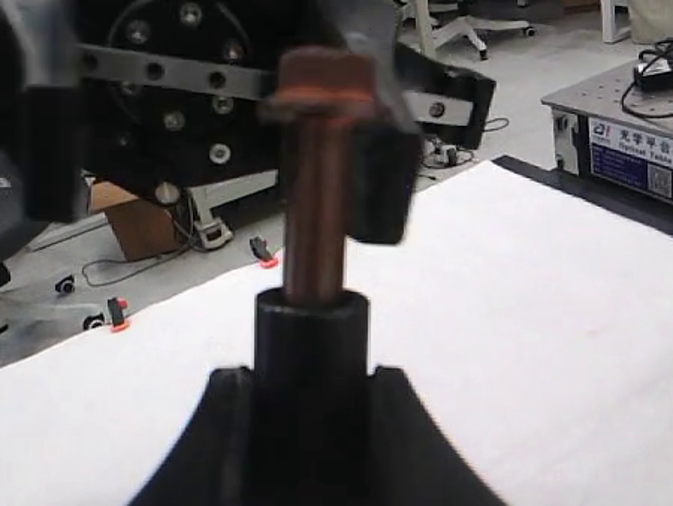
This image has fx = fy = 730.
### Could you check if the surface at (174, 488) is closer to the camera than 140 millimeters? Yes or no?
yes

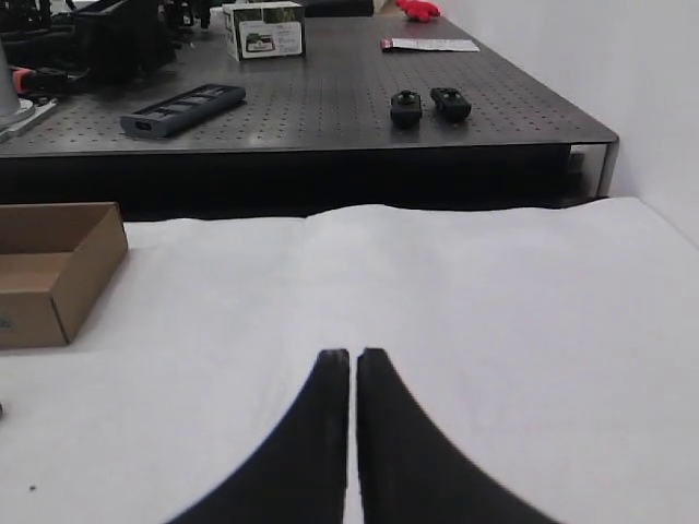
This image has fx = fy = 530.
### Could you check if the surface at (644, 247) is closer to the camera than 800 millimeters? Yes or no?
yes

